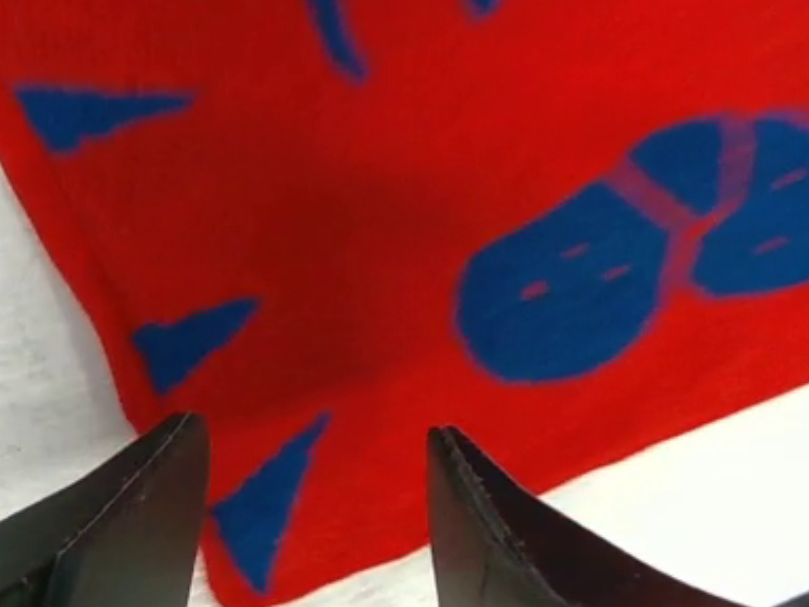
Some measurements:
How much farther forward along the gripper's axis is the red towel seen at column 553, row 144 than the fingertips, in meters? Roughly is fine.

0.06m.

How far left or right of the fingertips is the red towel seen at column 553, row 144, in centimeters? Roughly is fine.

5cm right.

